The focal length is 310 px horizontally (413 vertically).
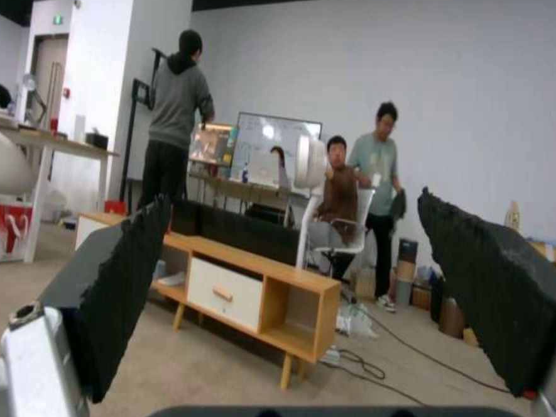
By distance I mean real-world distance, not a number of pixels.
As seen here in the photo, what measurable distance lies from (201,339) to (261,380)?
417 mm

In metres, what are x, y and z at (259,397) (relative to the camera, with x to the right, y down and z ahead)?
(-0.079, 0.596, 1.287)

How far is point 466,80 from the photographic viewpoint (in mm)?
3787

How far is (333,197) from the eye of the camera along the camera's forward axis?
9.634 ft

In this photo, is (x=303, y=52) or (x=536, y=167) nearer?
(x=536, y=167)

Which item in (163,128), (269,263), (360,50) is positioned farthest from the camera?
(360,50)

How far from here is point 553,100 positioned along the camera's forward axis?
3.412 m

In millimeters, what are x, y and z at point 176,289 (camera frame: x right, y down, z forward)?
(-576, 343, 1715)

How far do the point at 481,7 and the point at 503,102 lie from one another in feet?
3.063

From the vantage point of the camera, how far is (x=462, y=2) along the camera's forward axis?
3864 millimetres

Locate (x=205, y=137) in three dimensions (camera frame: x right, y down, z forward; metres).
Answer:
(-0.802, -0.585, 3.361)

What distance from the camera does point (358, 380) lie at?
5.310ft

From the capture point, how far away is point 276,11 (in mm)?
5012

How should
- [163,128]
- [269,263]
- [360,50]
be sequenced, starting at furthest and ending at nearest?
[360,50]
[163,128]
[269,263]

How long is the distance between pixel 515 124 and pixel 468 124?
45.7 cm

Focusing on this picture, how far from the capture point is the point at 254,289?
1467 millimetres

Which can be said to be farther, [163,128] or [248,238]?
[163,128]

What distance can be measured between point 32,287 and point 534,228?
4.566 meters

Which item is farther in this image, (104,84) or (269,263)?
(104,84)

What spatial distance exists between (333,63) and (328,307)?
3.776m

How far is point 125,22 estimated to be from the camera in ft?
12.231

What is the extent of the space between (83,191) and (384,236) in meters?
3.609

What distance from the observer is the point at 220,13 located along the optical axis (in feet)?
18.039
